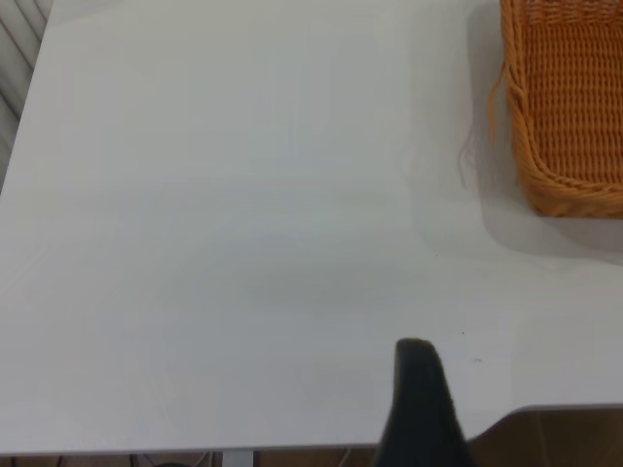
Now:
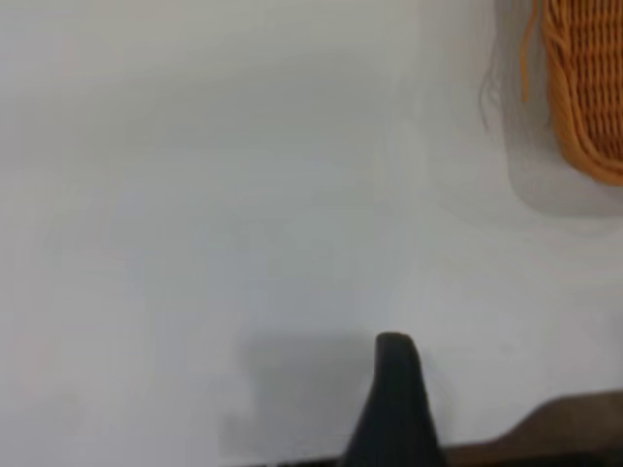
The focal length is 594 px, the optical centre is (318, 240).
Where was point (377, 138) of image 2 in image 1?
[371, 183]
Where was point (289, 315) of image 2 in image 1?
[283, 319]
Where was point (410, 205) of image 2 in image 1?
[397, 236]
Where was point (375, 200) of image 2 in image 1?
[367, 230]
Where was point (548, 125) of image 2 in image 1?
[515, 183]
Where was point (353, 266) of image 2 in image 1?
[345, 281]
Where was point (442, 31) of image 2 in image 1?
[428, 111]
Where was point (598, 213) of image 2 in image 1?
[559, 253]
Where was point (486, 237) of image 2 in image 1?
[462, 266]
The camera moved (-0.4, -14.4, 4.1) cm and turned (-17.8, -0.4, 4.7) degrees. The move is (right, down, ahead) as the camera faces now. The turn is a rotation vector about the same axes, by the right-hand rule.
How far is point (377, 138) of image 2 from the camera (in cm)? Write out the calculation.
Same point in image 1: (371, 183)
Lens distortion: small
Without the rotation = (371, 183) rotated by (17.8, 0.4, -4.7) degrees = (367, -20)
Parallax in y = -20 - 138 = -158 px
Pixels from centre = -20 - 240 = -260 px
Depth = (focal length · move down - pixels from centre · move ahead) / parallax = (594 · (-14.4) - (-260) · 4.1) / (-158) = (-8553.6 - (-1066)) / (-158) = -7487.6 / (-158) = 47.4 cm
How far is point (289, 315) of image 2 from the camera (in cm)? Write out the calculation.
Same point in image 1: (283, 319)
Lens distortion: small
Without the rotation = (283, 319) rotated by (17.8, 0.4, -4.7) degrees = (286, 136)
Parallax in y = 136 - 315 = -179 px
Pixels from centre = 136 - 240 = -104 px
Depth = (focal length · move down - pixels from centre · move ahead) / parallax = (594 · (-14.4) - (-104) · 4.1) / (-179) = (-8553.6 - (-426.4)) / (-179) = -8127.2 / (-179) = 45.4 cm
